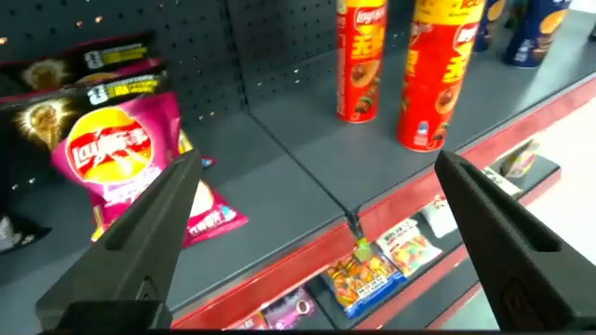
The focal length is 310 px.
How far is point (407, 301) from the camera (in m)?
0.73
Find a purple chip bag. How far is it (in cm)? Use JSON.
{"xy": [294, 306], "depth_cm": 66.6}
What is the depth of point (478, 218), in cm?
9.8
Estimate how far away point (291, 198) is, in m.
0.38
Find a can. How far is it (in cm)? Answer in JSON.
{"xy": [443, 31], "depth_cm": 32.1}
